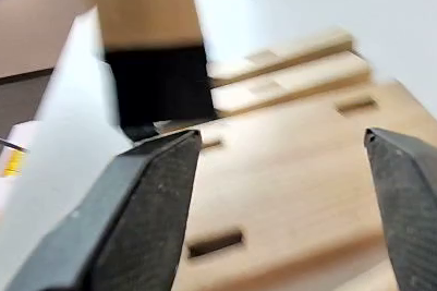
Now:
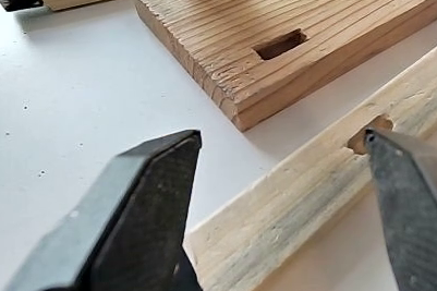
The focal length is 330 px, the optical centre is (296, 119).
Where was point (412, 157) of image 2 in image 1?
on the gripper
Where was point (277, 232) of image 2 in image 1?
out of view
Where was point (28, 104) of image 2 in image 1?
hidden
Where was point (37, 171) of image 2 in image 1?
hidden
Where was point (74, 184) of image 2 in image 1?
out of view
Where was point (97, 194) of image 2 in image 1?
on the gripper
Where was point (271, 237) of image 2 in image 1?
out of view
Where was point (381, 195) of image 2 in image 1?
on the gripper
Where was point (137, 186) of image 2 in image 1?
on the gripper
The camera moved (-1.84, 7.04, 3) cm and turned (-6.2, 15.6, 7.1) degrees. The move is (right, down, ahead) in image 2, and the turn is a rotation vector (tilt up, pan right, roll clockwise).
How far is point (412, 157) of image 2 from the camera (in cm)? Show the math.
Match in image 1: it moves with the camera, so can't triangulate
Depth by eye: about 7.4 cm
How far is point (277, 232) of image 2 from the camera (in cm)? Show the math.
Match in image 1: out of view, so can't triangulate
Depth by eye: about 12.0 cm
